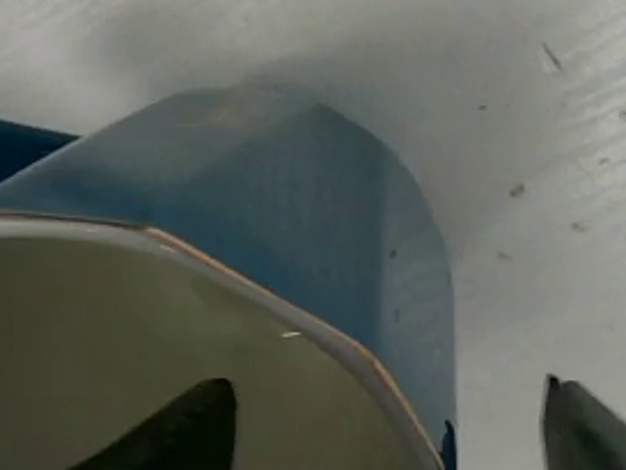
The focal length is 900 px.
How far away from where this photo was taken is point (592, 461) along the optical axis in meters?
0.105

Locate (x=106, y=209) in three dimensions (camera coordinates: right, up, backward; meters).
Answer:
(-0.022, 0.002, -0.099)

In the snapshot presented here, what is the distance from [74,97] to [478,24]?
91mm

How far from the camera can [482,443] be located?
22.0 cm

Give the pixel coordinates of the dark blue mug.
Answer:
(338, 218)

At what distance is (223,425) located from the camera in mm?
143

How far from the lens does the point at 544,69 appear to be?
187 mm

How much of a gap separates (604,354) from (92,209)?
0.145 m

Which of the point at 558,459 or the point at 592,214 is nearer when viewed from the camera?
the point at 558,459

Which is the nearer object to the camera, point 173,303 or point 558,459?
point 558,459

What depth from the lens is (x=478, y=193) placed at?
199 millimetres

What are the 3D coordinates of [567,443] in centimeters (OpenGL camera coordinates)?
(3.6, -3.0, -12.2)

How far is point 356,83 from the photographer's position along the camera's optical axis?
0.196 m

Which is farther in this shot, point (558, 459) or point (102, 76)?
point (102, 76)

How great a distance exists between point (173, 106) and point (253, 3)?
0.028m

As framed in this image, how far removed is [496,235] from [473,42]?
0.043 m

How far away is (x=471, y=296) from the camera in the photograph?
20.8cm

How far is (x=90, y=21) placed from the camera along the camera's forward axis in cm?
20.2
